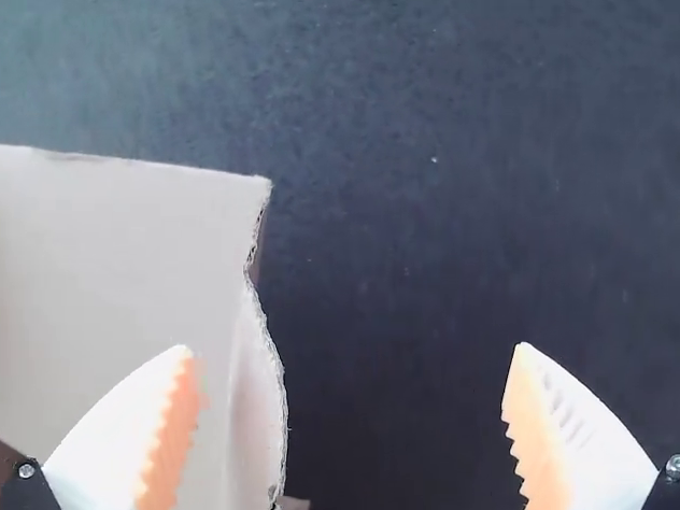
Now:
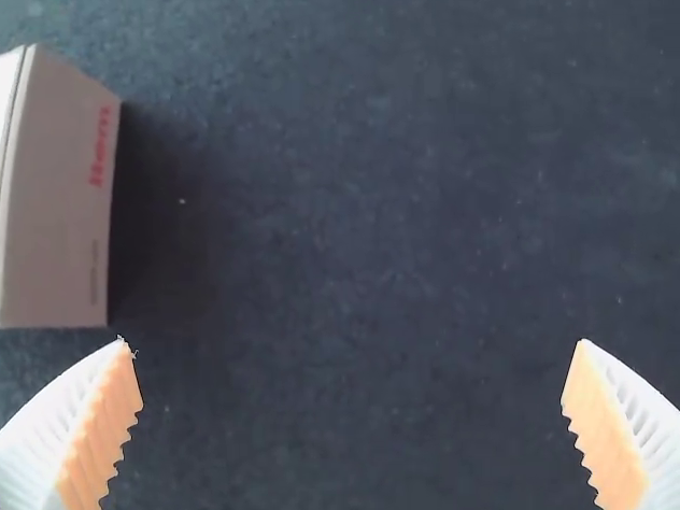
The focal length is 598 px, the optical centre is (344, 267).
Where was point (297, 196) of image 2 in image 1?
out of view
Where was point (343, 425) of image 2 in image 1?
out of view
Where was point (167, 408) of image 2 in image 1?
out of view
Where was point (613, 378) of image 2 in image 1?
on the gripper
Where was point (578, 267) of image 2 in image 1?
out of view
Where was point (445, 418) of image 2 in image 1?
out of view
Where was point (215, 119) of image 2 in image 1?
out of view
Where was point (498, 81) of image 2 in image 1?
out of view
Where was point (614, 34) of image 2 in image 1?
out of view
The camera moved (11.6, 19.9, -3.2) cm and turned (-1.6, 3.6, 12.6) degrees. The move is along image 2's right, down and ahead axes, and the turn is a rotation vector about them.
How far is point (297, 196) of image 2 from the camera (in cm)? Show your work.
Same point in image 1: out of view, so can't triangulate
Estimated depth ≈ 28.0 cm
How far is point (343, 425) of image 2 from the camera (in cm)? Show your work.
Same point in image 1: out of view, so can't triangulate
Estimated depth ≈ 26.4 cm
